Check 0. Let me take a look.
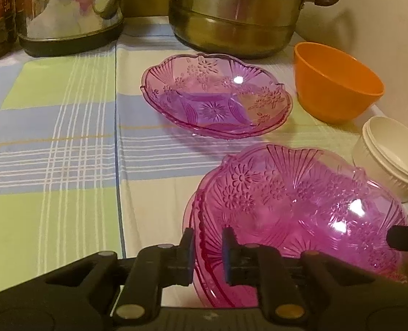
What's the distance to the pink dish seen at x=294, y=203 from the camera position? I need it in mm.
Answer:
229
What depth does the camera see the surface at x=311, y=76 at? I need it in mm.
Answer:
317
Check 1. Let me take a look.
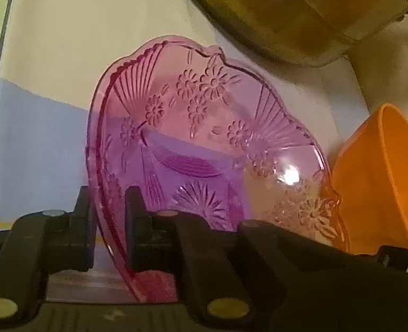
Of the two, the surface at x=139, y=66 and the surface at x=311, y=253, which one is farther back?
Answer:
surface at x=139, y=66
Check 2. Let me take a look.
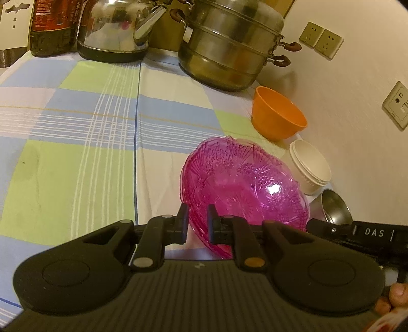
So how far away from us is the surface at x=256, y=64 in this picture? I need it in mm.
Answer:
447
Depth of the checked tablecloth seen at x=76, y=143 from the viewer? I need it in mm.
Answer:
234
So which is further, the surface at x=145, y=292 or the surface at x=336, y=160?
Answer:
surface at x=336, y=160
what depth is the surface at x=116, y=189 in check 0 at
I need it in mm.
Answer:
248
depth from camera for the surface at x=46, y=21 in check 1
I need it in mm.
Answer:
205
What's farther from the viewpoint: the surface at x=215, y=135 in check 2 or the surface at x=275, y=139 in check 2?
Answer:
surface at x=275, y=139 in check 2
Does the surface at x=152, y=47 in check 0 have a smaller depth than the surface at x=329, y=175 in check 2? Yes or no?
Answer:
no
